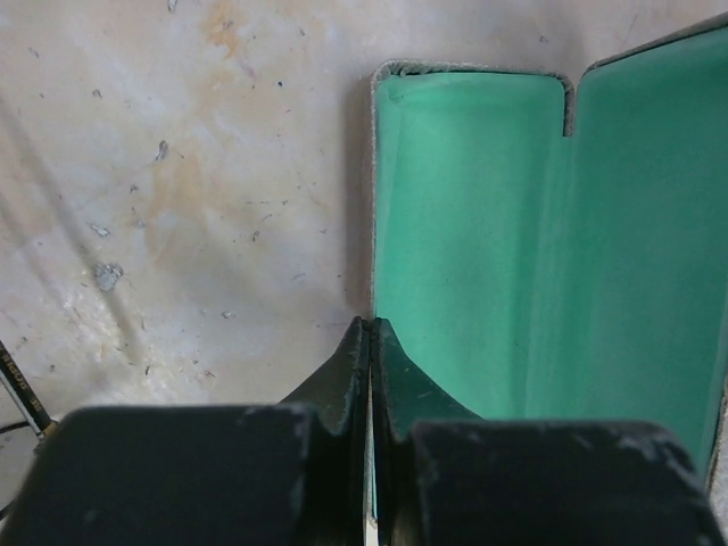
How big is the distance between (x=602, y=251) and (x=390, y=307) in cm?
7.3

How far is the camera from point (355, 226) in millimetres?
152

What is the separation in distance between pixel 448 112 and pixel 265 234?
0.242ft

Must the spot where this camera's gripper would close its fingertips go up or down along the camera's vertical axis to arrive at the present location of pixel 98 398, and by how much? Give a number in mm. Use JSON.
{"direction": "down", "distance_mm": 23}

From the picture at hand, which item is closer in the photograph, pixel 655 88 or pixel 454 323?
pixel 655 88

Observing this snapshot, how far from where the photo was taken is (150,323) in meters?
0.146

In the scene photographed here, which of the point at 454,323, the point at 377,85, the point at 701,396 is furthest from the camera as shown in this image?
the point at 454,323

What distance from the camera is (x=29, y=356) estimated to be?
0.462ft

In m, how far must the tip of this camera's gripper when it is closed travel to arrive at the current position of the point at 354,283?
0.018

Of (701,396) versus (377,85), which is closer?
(701,396)

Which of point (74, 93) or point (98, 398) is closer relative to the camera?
point (74, 93)

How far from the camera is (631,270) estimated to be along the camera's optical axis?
5.32 inches

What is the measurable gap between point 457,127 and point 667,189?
0.214 ft

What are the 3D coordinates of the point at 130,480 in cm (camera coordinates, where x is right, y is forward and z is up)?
(-1.7, 3.1, -1.5)

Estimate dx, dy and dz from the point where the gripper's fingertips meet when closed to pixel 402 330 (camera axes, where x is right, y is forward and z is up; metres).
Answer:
(0.011, 0.015, -0.002)

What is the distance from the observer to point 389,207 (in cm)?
15.3

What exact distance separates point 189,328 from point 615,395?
144 mm

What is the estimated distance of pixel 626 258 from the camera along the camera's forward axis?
137mm

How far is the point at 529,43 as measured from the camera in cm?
14.9

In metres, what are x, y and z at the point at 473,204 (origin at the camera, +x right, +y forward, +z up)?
(0.037, 0.158, 0.025)

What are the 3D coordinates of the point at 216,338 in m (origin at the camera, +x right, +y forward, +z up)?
(-0.052, 0.151, -0.022)

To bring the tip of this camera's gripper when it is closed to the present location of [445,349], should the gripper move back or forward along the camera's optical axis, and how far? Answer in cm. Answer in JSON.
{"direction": "forward", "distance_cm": 2.0}

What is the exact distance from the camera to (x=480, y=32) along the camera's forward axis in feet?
0.477

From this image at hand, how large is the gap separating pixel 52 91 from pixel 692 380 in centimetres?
19.5

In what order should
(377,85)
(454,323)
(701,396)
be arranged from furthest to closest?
(454,323) > (377,85) > (701,396)

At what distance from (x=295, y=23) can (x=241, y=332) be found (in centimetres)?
10.1

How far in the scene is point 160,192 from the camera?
0.451ft
